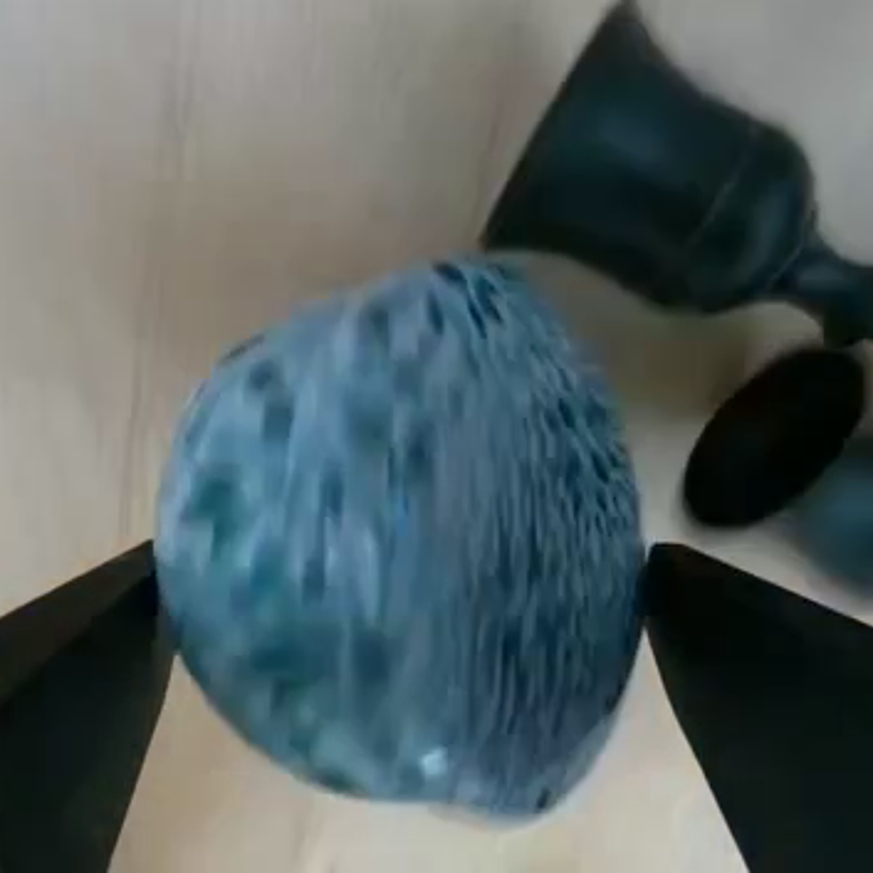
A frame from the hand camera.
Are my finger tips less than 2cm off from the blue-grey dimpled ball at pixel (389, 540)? no
